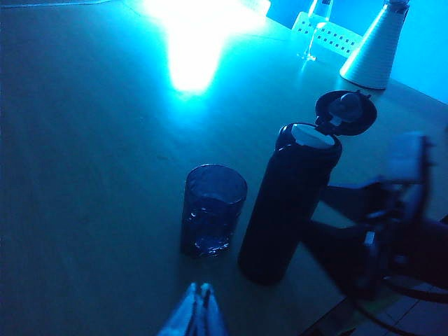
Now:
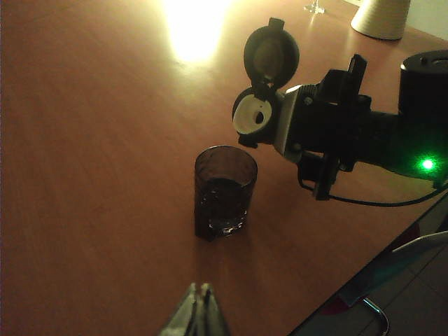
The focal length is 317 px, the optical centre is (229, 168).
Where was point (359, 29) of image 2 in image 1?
[347, 77]
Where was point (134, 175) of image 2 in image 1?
[122, 189]
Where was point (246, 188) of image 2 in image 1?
[236, 206]
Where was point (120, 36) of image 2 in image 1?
[121, 61]
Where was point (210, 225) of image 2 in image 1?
[196, 244]
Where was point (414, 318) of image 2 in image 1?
out of view
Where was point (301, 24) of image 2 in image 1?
[293, 68]
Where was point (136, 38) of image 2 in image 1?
[137, 65]
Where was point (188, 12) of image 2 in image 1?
[188, 47]
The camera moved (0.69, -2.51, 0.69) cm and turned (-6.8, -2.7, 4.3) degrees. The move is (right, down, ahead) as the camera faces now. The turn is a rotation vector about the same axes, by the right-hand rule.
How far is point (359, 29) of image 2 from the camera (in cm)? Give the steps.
Same point in image 1: (347, 77)
Lens distortion: small
Without the rotation = (347, 77) rotated by (6.8, 2.7, -4.3) degrees = (361, 23)
Shift in y = 23 - 29 = -6 px, too small to triangulate
Depth: about 105.5 cm
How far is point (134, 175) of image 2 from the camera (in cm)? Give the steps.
Same point in image 1: (122, 189)
Lens distortion: small
Without the rotation = (122, 189) rotated by (6.8, 2.7, -4.3) degrees = (139, 159)
Shift in y = 159 - 175 = -16 px
Pixels from centre = 159 - 168 = -9 px
Depth = (focal length * move down - pixels from centre * move ahead) / shift = (317 * (-2.51) - (-9) * 0.69) / (-16) = (-795.67 - (-6.21)) / (-16) = -789.46 / (-16) = 49.3 cm
